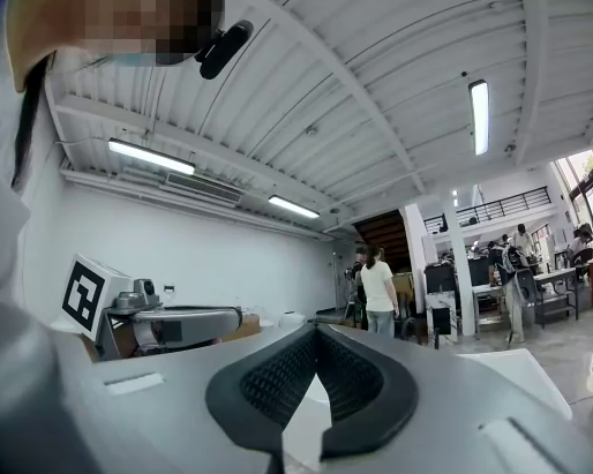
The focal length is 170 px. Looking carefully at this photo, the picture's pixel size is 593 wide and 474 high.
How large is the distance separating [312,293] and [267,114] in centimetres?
403.9

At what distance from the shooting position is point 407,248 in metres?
3.892

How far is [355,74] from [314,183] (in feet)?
6.127

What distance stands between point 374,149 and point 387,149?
0.604 ft

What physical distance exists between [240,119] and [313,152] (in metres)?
1.012

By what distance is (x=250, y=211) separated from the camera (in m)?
3.943

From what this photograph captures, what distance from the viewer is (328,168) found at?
8.340 feet

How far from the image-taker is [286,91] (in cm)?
139.2

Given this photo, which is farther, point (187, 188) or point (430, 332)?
point (187, 188)

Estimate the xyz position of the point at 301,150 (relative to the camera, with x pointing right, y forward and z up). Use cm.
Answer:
(5.1, 218.6, 115.0)

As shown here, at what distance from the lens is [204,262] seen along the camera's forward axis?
3.054m

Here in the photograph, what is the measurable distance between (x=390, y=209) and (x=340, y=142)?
6.544 ft

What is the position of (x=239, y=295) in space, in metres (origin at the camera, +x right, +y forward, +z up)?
(-1.126, 3.300, -1.141)

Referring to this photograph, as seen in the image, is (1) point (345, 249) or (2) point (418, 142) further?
(1) point (345, 249)

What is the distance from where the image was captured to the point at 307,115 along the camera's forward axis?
1.662 metres

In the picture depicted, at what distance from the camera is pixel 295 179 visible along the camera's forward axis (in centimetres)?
281.2

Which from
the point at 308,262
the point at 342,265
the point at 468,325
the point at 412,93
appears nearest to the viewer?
the point at 412,93

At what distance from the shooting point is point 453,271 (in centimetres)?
237.4

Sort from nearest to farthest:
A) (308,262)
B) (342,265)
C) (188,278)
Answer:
(188,278)
(308,262)
(342,265)

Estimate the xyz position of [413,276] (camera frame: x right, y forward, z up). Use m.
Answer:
(2.196, 2.835, -0.758)

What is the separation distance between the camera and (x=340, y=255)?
541.9cm

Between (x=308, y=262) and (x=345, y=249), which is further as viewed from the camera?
(x=345, y=249)

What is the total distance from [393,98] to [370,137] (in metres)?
0.594
